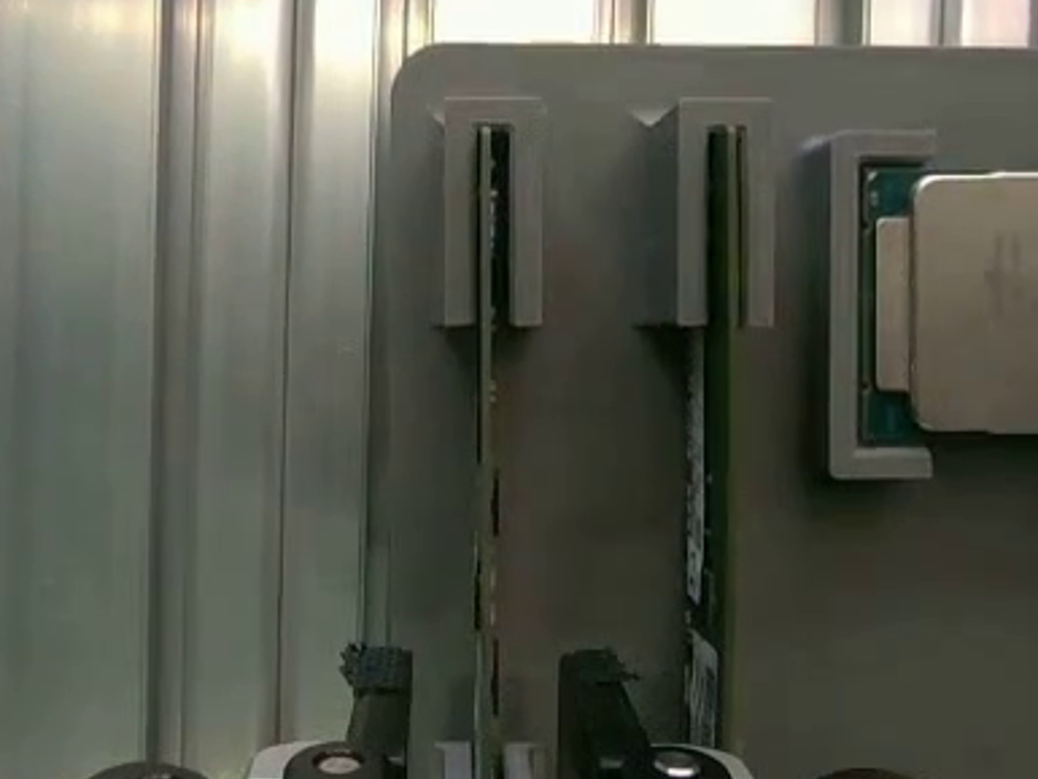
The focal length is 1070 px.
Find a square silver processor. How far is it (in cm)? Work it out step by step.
Location: (1023, 257)
Opposite edges: (1025, 173), (1025, 432)
Apparent size = 432 − 173 = 259 px
Real size ≈ 4.3 cm
Depth = focal length × real size ÷ apparent size = 1070 × 4.3 ÷ 259 = 17.8 cm
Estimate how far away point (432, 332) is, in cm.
19.0
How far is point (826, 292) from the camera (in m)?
0.178
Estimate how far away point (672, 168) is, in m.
0.168
